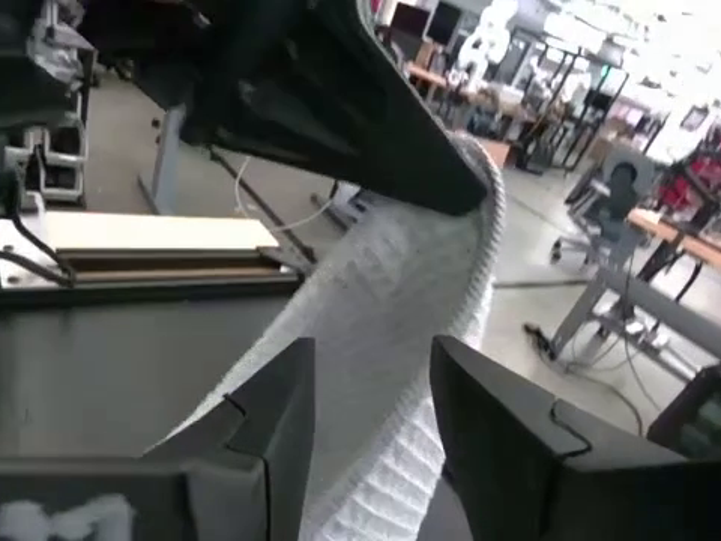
Distance from the surface at (117, 119) to the surface at (167, 182)? Use a full sentence. The estimated distance from the surface at (117, 119) to the surface at (167, 182) is 1.1 m.
Quick one: the surface at (159, 334) or the surface at (117, 119), which is farther out from the camera? Use a full sentence. In this photo, of the surface at (117, 119) and the surface at (159, 334), the more distant one is the surface at (117, 119).
how about the surface at (167, 182), is it farther than 1 m from the camera
Answer yes or no. yes
Camera distance of the surface at (131, 176)? Use a full sentence. The surface at (131, 176) has a depth from the camera of 2.5 m.
whether the surface at (544, 233) is farther from the viewer than the surface at (141, 205)
Answer yes or no. yes
what is distance between the surface at (141, 205) and the surface at (404, 36)
Use a full sentence. The estimated distance from the surface at (404, 36) to the surface at (141, 205) is 2.4 m.
Give me the depth of the surface at (404, 36). Use a full sentence. Along the camera's viewing axis, the surface at (404, 36) is 3.6 m out.
How much is the distance from the surface at (131, 176) to the surface at (159, 334)? Use a full sentence. The actual distance between the surface at (131, 176) and the surface at (159, 334) is close to 2.3 m.
